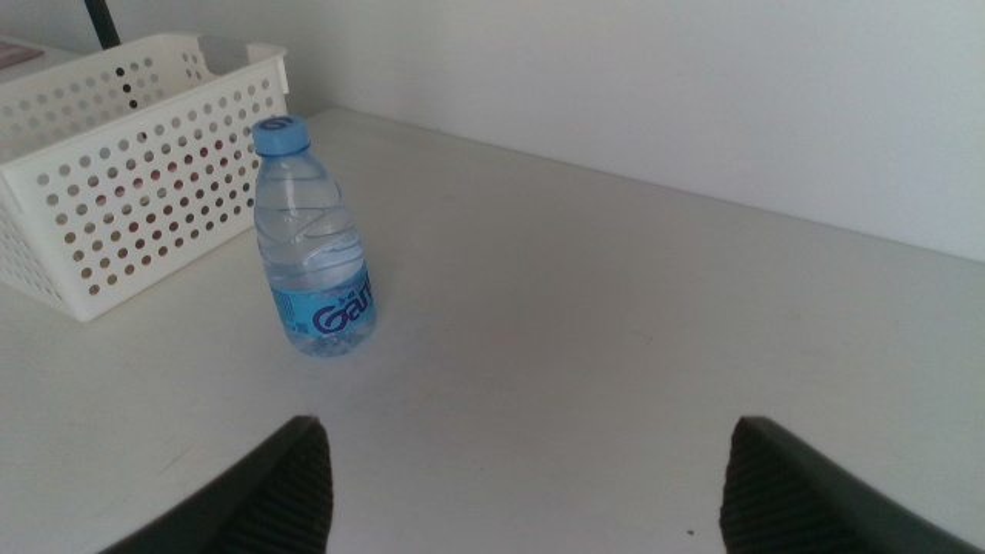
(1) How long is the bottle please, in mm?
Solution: 166 mm
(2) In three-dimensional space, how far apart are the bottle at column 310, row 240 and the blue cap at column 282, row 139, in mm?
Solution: 66 mm
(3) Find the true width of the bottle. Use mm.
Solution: 61 mm
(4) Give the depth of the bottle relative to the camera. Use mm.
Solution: 434 mm
